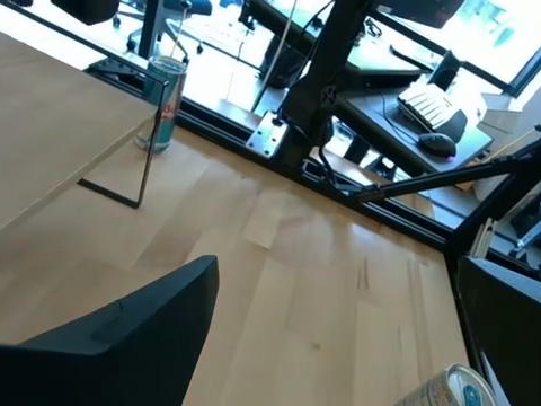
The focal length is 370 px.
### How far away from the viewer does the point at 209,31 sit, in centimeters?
Approximately 306.5 cm.

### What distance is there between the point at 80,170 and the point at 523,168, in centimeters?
It's about 61.5 cm.

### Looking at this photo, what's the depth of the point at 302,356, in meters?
Its depth is about 0.413 m.

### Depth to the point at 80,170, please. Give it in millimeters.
297 mm.

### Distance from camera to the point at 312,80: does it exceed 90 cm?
no

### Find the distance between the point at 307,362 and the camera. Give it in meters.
Maybe 0.410 m.

